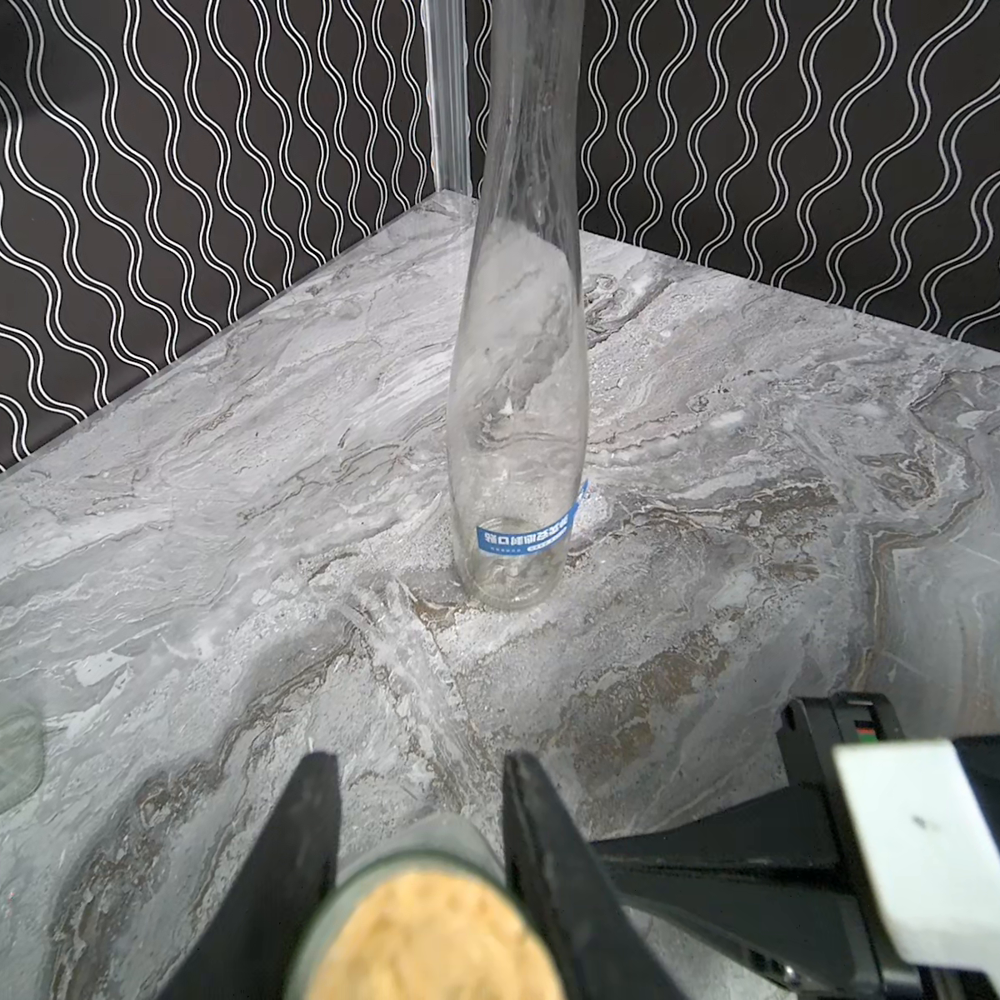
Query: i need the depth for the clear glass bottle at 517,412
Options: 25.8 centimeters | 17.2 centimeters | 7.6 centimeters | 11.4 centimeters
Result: 25.8 centimeters
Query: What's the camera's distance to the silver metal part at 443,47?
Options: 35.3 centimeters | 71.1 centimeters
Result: 71.1 centimeters
